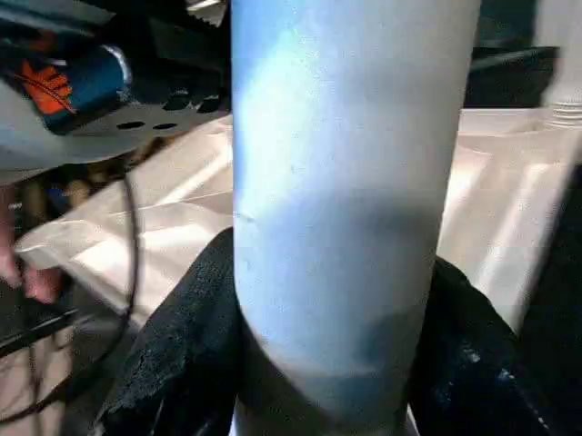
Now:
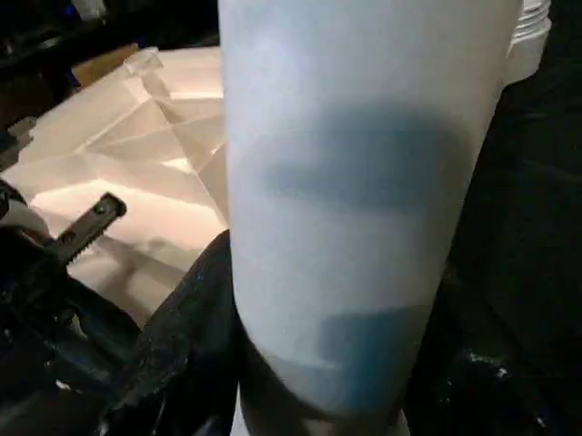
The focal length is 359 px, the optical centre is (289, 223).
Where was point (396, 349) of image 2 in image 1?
on the gripper
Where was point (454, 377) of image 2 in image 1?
on the gripper
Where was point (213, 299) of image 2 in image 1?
on the gripper
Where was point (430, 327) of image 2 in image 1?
on the gripper
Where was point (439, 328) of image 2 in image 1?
on the gripper
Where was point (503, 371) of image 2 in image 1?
on the gripper
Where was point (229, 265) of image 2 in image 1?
on the gripper
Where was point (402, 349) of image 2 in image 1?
on the gripper
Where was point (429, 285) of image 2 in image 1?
on the gripper
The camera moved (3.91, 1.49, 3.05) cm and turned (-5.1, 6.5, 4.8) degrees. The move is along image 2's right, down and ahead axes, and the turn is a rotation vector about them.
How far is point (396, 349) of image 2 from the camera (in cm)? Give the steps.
Match in image 1: it moves with the camera, so can't triangulate
Estimated depth ~ 6.5 cm
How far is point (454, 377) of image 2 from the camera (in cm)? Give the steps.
Match in image 1: it moves with the camera, so can't triangulate
Estimated depth ~ 6.5 cm
